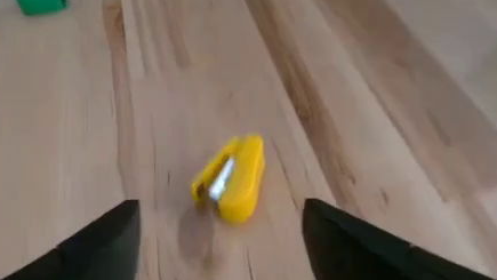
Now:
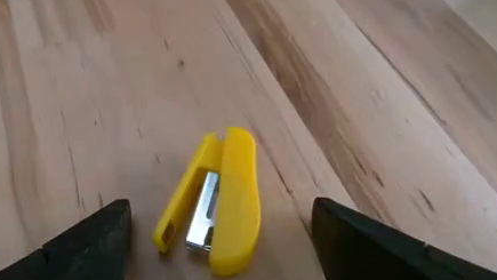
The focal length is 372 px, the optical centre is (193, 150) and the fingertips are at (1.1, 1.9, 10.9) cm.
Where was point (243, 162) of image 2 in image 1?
[252, 153]
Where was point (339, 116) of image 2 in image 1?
[334, 135]
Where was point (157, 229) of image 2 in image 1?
[193, 187]
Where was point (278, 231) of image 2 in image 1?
[275, 203]
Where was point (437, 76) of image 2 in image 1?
[416, 114]
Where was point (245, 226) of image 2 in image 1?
[244, 190]
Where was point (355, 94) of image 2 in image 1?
[349, 122]
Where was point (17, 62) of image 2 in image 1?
[128, 86]
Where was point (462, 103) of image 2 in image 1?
[429, 133]
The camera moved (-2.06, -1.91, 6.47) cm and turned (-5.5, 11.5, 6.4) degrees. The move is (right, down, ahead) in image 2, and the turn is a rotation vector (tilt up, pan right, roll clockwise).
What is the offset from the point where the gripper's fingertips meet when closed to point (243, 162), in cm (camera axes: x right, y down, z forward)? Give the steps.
Same point in image 1: (252, 153)
Lens distortion: small
Corrected for the turn = (252, 153) rotated by (5.5, -11.5, -6.4) degrees = (175, 115)
Parallax in x = 175 − 243 = -68 px
Pixels from centre = 175 − 193 = -18 px
Depth = (focal length × move right − pixels from centre × move ahead) ÷ parallax = (372 × (-2.06) − (-18) × 6.47) ÷ (-68) = (-766.32 − (-116.46)) ÷ (-68) = -649.86 ÷ (-68) = 9.6 cm
Right of the camera = (x − centre x) × depth ÷ focal length = (243 − 193) × 9.6 ÷ 372 = 1.3 cm
Down from the camera = (y − centre y) × depth ÷ focal length = (162 − 150) × 9.6 ÷ 372 = 0.3 cm
Offset = (right, down, depth) − fingertips = (1.3, 0.3, 9.6) − (1.1, 1.9, 10.9) = (0.2, -1.6, -1.3) cm
Between the fingers? no
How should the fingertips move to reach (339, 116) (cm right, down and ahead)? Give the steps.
Same point in image 1: (334, 135)
Lens distortion: small
Corrected for the turn = (334, 135) rotated by (5.5, -11.5, -6.4) degrees = (250, 90)
Parallax in x = 250 − 339 = -89 px
Pixels from centre = 250 − 193 = 57 px
Depth = (focal length × move right − pixels from centre × move ahead) ÷ parallax = (372 × (-2.06) − 57 × 6.47) ÷ (-89) = (-766.32 − 368.79) ÷ (-89) = -1135.11 ÷ (-89) = 12.8 cm
Right of the camera = (x − centre x) × depth ÷ focal length = (339 − 193) × 12.8 ÷ 372 = 5.0 cm
Down from the camera = (y − centre y) × depth ÷ focal length = (116 − 150) × 12.8 ÷ 372 = -1.2 cm
Offset = (right, down, depth) − fingertips = (5.0, -1.2, 12.8) − (1.1, 1.9, 10.9) = (3.9, -3.1, 1.9) cm
Between the fingers? no
